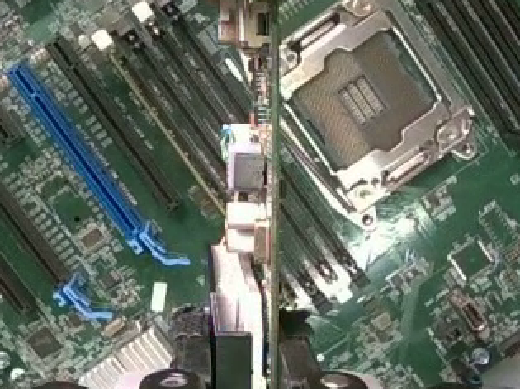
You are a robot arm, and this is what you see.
Measured from the camera, the CPU socket @ (375, 111) is 29.0 centimeters away.
The distance separating the green motherboard @ (466, 234) and the CPU socket @ (375, 111) is roughly 7.3 centimeters.
The camera sees the green motherboard @ (466, 234) at a depth of 30.0 centimeters.
